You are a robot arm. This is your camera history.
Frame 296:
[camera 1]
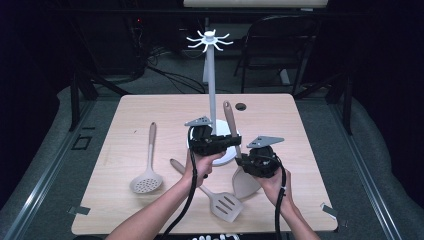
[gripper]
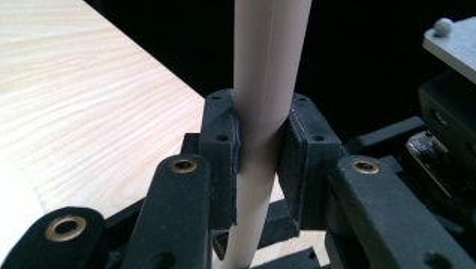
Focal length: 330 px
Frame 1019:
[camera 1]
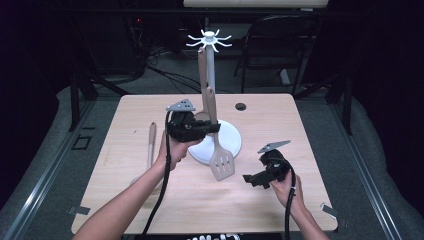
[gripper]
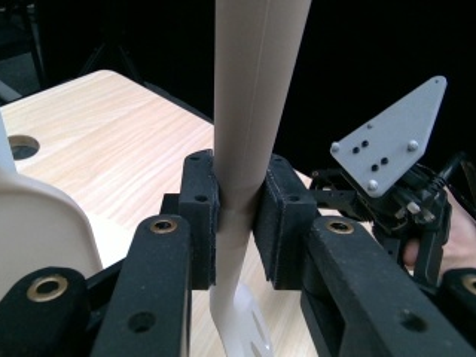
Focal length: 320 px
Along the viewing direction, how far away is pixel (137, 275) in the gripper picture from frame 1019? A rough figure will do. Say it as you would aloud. six centimetres
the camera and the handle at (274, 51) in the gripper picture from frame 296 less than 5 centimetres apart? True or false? false
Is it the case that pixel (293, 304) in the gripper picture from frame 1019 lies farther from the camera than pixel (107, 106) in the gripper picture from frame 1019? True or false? false
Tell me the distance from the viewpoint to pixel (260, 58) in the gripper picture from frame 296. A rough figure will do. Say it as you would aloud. eight centimetres
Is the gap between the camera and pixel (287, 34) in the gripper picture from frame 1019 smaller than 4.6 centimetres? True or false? false
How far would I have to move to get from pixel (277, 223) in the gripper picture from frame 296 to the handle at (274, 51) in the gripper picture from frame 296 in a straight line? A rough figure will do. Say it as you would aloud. ten centimetres
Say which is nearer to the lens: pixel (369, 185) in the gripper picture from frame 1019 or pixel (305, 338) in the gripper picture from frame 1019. pixel (369, 185) in the gripper picture from frame 1019
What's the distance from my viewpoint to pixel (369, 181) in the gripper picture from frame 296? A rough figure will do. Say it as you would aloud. seven centimetres
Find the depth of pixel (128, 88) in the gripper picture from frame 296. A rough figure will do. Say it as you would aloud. forty centimetres
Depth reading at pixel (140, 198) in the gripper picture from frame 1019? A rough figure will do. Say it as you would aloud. thirty-nine centimetres
